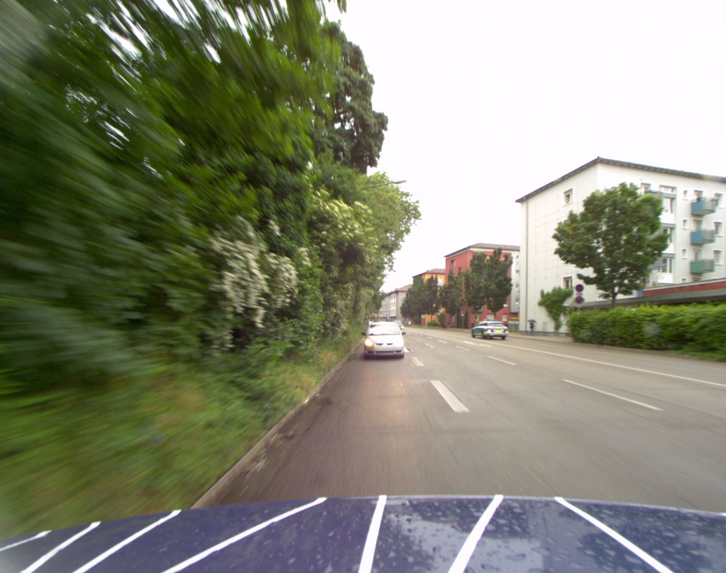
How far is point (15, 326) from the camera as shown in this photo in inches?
90.2

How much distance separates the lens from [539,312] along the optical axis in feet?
115

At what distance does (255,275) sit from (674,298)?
2334 centimetres

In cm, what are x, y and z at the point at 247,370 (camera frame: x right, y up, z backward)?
(-186, -137, -559)

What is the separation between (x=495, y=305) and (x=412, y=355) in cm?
2783

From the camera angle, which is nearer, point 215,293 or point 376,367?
point 215,293

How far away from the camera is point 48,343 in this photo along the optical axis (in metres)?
2.10

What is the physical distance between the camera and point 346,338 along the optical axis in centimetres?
1622

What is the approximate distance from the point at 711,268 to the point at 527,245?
16092mm

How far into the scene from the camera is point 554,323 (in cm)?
3290

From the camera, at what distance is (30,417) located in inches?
106

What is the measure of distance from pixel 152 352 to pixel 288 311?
3668 millimetres

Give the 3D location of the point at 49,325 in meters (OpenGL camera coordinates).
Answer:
(-2.38, -0.31, -2.76)

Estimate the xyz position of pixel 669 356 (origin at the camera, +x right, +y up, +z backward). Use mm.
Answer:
(14342, -3260, -14937)

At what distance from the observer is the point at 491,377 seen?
930 centimetres

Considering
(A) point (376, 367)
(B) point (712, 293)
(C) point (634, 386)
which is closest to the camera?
(C) point (634, 386)

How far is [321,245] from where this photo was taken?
11889mm

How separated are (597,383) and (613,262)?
1655cm

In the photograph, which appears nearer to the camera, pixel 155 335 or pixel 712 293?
pixel 155 335

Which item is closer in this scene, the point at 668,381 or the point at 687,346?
the point at 668,381

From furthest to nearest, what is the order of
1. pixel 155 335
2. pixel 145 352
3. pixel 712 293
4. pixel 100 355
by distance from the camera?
pixel 712 293 > pixel 155 335 > pixel 145 352 > pixel 100 355

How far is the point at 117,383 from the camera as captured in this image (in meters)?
2.56

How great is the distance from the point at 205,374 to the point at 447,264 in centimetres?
7102
